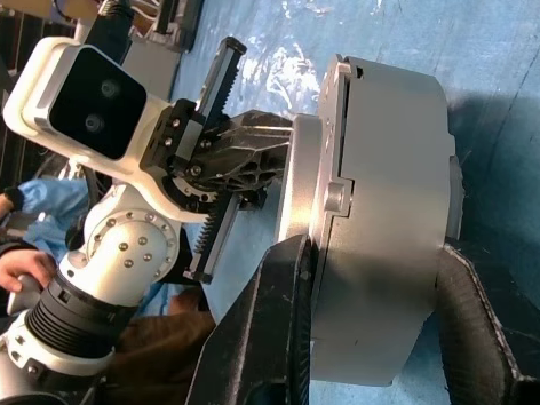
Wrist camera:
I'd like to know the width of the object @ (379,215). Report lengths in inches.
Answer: About 1.2 in
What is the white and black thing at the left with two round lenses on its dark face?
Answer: It looks like a camera mounted on a robot arm.
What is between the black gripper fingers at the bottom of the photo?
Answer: A grey, box-like object
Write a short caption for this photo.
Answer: Two robot grippers work at a blue surface, with a person partly visible in the background.
